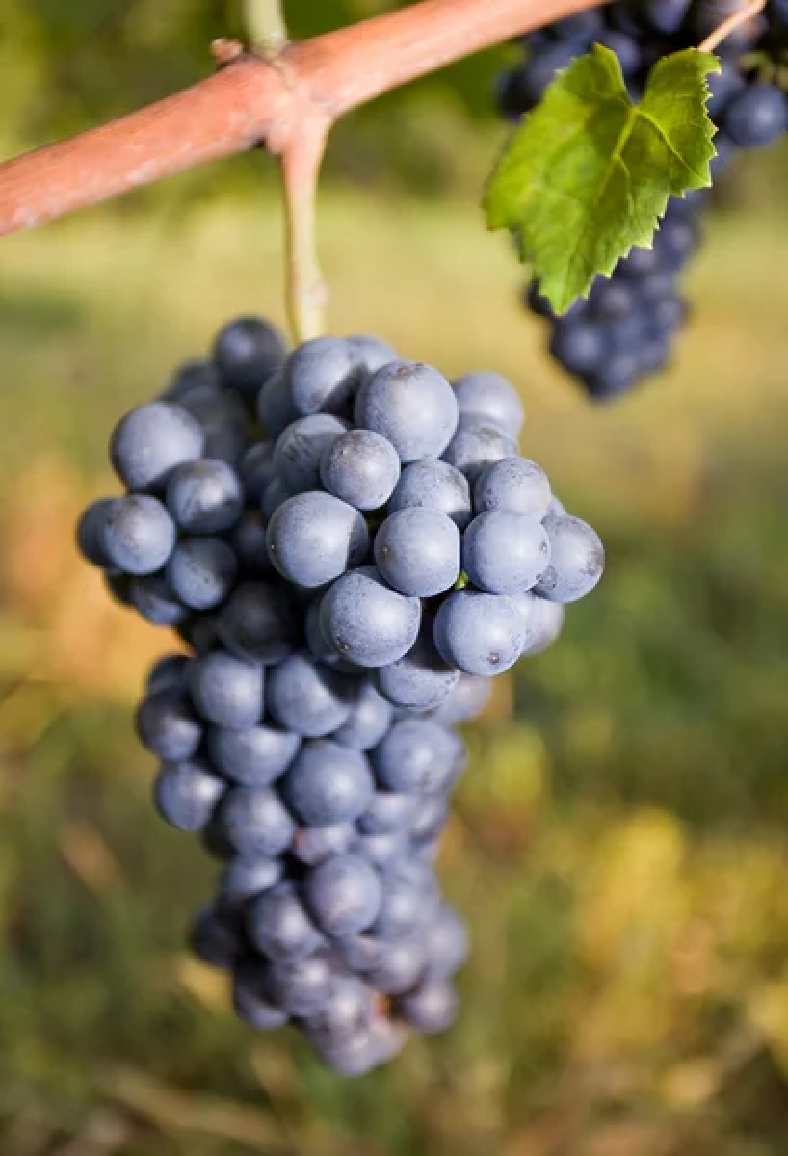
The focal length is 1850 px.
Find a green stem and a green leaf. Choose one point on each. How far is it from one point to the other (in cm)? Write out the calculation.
Green stem: at (303, 230), depth ~ 30.1 cm
Green leaf: at (602, 166), depth ~ 31.6 cm
Offset across the image ~ 5.2 cm
Depth offset = 31.6 - 30.1 = 1.5 cm
Distance = sqrt(offset across the image**2 + depth offset**2) = sqrt(5.2**2 + 1.5**2) = 5.4 cm
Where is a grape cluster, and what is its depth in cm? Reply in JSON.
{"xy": [332, 654], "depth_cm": 29.5}
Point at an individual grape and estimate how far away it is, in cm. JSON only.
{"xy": [316, 538], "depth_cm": 27.3}
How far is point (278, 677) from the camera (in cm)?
30.9
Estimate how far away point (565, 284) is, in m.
0.32
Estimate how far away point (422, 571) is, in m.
0.26
